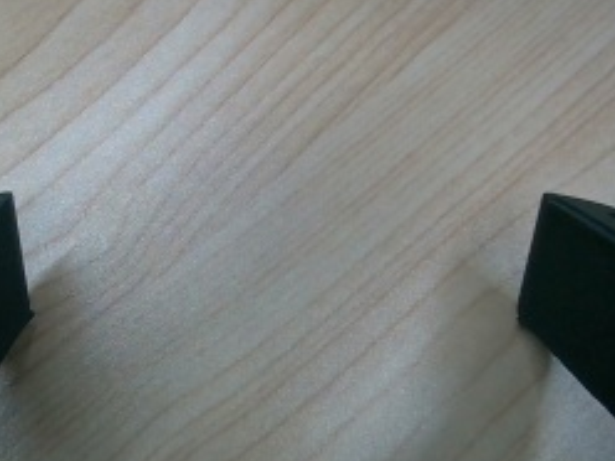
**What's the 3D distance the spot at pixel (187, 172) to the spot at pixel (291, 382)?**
~4.5 centimeters

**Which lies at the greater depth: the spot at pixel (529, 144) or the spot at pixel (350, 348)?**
the spot at pixel (529, 144)

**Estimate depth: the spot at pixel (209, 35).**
~11.9 centimeters

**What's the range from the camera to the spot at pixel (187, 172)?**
~10.6 centimeters

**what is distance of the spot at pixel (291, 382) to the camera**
~9.5 centimeters

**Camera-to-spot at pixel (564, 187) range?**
~11.7 centimeters

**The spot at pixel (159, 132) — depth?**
~10.9 centimeters

